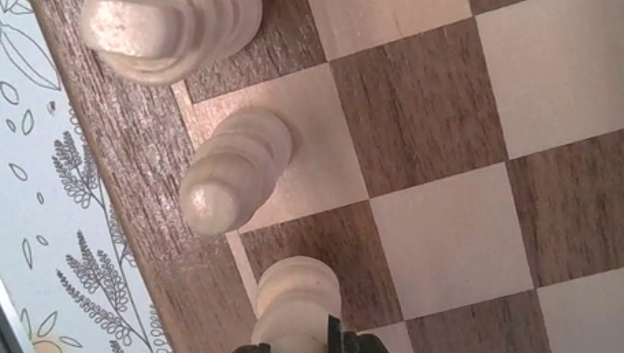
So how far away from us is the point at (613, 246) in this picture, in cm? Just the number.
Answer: 12.8
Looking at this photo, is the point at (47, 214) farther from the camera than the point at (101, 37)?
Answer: yes
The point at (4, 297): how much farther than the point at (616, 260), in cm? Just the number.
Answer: 4.2
